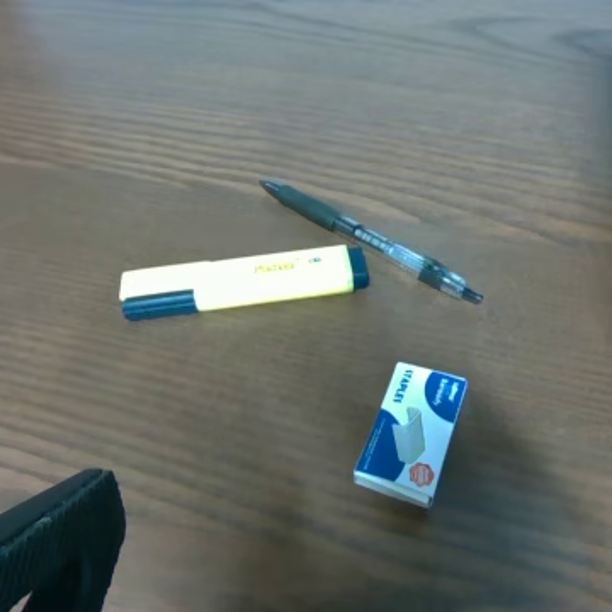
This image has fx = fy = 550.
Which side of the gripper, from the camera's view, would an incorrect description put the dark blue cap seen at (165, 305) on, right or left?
right

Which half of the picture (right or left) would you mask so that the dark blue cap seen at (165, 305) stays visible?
right

